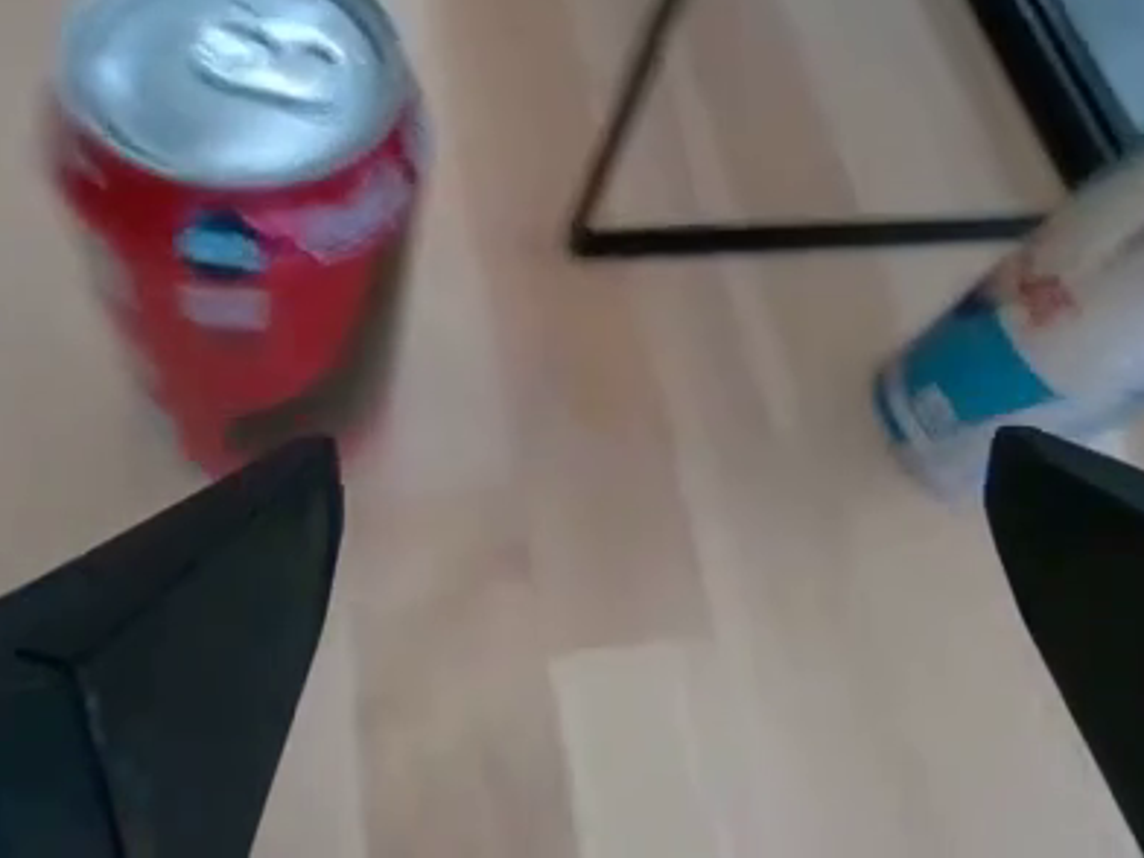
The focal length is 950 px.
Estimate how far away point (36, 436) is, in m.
0.234
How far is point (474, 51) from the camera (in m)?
0.335
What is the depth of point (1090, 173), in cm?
36.7
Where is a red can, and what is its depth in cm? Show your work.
Position in the image: (234, 141)
Opposite edges: (88, 250), (419, 120)
Size in pixels = √((419 − 88)² + (250 − 120)²) = 356 px
Real size ≈ 5.8 cm
Depth = focal length × real size ÷ size in pixels = 950 × 5.8 ÷ 356 = 15.5 cm
